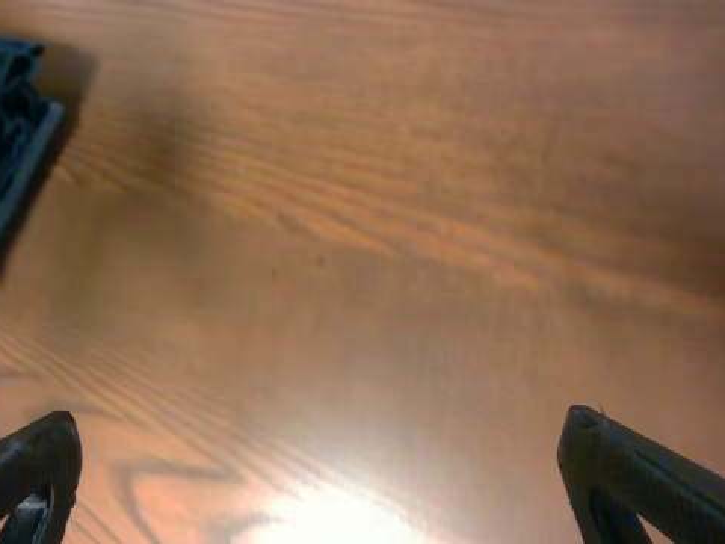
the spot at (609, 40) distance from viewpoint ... 34.5 centimetres
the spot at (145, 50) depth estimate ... 48.5 centimetres
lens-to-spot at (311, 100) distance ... 40.5 centimetres
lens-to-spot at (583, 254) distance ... 31.2 centimetres
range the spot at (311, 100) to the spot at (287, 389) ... 23.4 centimetres
